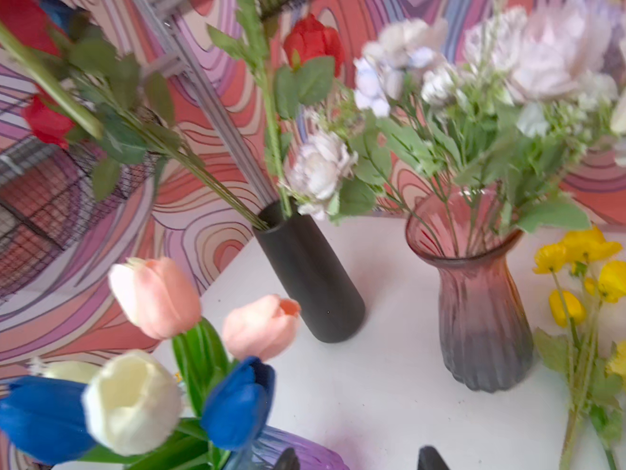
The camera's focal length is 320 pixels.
Laying a cloth over one half of the frame, left or right, which half leaves the purple vase at (456, 237) covered?
A: left
B: right
B
Suppose the image is rotated so its left edge becomes the top edge. Would the black vase at (307, 266) be above or below the purple vase at (456, 237)?
A: above
B: below
A
